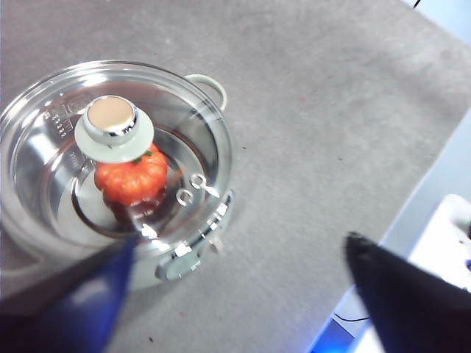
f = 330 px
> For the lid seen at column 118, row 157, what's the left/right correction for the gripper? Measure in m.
left by 0.11 m
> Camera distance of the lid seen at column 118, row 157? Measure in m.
about 0.31 m
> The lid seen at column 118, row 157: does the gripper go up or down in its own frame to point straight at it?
down
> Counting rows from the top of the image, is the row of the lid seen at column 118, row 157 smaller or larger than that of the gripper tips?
smaller
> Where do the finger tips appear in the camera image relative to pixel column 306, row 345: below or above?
above
